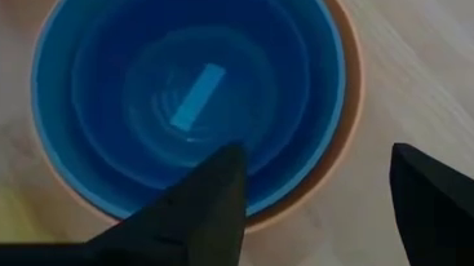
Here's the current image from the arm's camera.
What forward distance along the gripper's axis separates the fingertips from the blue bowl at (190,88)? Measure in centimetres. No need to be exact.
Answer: ~15 centimetres.
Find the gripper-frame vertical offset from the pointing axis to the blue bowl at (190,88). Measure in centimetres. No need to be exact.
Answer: 4 centimetres down.
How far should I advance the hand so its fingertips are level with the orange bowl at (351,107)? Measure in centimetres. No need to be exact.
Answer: ~10 centimetres.
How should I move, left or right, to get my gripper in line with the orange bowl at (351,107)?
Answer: Right.
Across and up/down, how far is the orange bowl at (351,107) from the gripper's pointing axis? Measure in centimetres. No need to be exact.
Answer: 3 centimetres to the right and 3 centimetres down.
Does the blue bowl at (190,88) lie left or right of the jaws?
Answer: Left.
